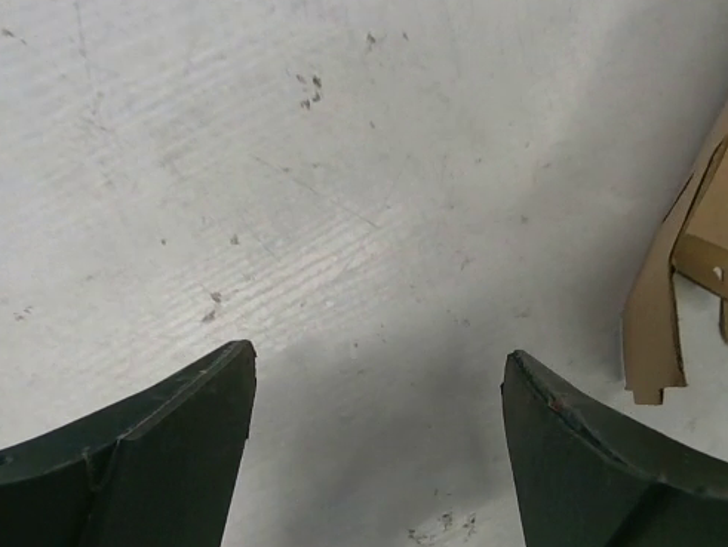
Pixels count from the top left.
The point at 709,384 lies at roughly 18.7 cm from the camera.
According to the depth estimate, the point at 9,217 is 19.3 cm from the camera.
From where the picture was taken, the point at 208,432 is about 11.6 cm away.
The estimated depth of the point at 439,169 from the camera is 19.4 cm.
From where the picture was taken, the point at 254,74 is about 19.8 cm away.
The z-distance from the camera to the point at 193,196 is 19.4 cm.
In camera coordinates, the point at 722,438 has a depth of 18.5 cm.
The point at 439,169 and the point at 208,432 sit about 11.7 cm from each other.
